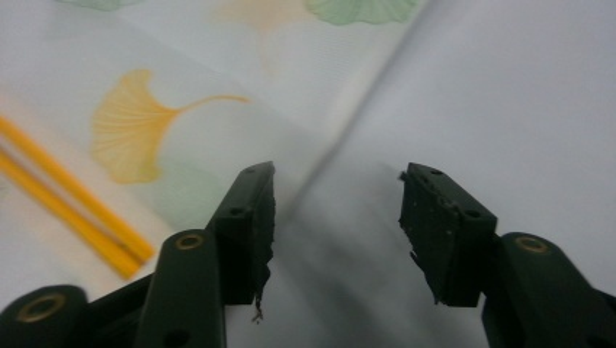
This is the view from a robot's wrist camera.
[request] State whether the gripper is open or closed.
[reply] It is open.
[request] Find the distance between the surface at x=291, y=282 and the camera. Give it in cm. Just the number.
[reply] 10.5
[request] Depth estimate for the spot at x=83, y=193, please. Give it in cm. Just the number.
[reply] 13.5
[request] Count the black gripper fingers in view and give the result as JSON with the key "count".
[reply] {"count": 2}
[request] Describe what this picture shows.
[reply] A black gripper is held over a plain whitish surface beside a pale material printed with yellow and green fan-shaped leaves, with yellow-orange strips at the left.
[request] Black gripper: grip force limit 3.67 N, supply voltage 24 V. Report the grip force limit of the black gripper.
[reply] The gripper's grip force limit is 3.67 N.
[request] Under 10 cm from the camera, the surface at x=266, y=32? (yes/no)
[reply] no
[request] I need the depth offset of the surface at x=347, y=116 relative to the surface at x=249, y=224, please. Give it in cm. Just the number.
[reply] 7.9
